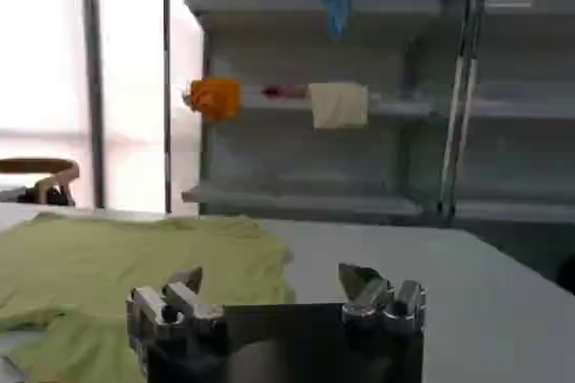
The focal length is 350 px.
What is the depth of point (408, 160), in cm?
154.6
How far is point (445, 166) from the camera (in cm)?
114.3
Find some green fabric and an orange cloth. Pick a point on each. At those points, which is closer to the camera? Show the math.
Green fabric: pixel (48, 275), depth ≈ 45.8 cm
Orange cloth: pixel (214, 92), depth ≈ 123.6 cm
Depths: 45.8 < 123.6
Answer: green fabric
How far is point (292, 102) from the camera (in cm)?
125.3
